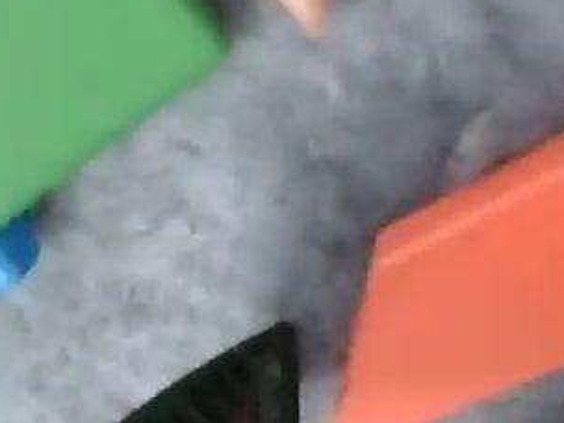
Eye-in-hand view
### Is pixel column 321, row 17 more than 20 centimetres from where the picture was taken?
No

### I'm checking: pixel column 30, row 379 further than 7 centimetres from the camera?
Yes

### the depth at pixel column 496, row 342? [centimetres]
About 11.0 centimetres

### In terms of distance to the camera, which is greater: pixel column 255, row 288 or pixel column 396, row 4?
Pixel column 255, row 288

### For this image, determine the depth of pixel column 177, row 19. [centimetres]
About 9.0 centimetres

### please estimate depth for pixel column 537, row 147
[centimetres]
About 10.0 centimetres

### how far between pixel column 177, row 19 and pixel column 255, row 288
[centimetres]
About 4.1 centimetres

